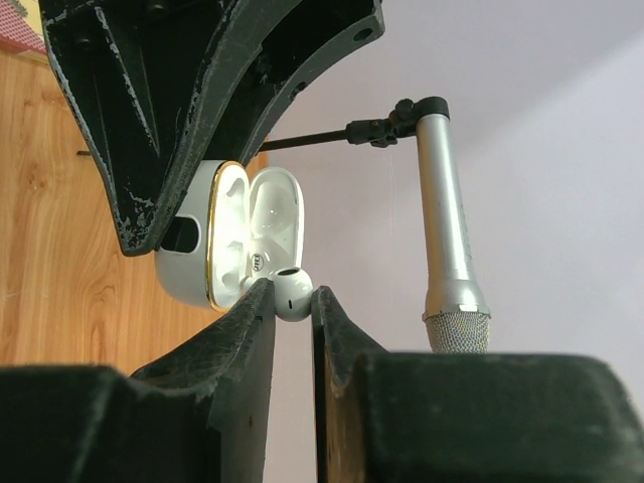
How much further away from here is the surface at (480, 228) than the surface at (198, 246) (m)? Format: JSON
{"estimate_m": 0.511}
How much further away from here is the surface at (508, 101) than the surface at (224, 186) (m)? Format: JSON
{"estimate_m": 0.517}
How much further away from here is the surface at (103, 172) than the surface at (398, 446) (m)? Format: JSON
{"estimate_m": 0.116}
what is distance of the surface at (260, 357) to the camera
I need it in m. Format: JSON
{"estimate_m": 0.103}
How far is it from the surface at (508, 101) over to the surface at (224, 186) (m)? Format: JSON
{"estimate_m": 0.638}
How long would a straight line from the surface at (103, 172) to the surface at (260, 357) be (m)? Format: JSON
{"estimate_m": 0.091}
